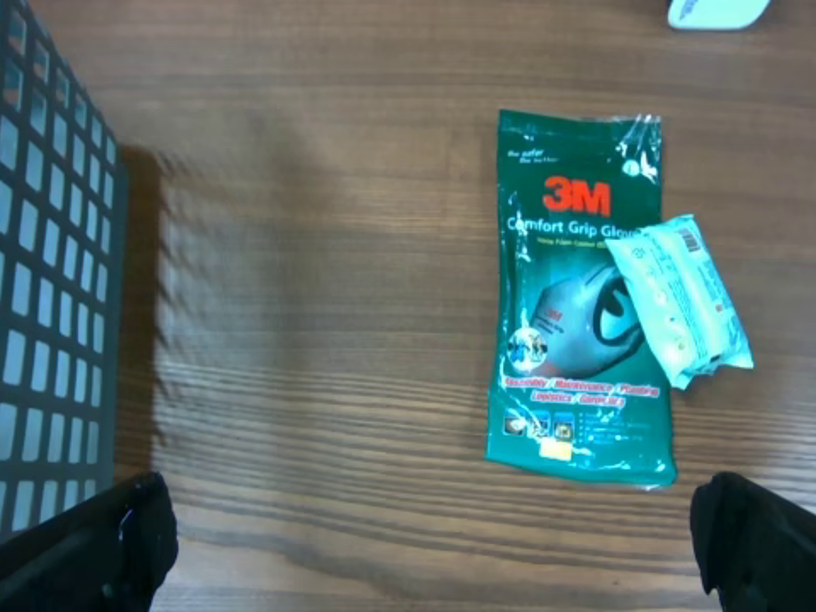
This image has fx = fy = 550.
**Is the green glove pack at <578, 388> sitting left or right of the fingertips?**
right

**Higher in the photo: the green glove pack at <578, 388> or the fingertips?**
the green glove pack at <578, 388>

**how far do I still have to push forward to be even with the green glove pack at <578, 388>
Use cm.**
26.3cm

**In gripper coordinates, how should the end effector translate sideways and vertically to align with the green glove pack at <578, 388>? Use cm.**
right by 9.9cm, then down by 15.6cm

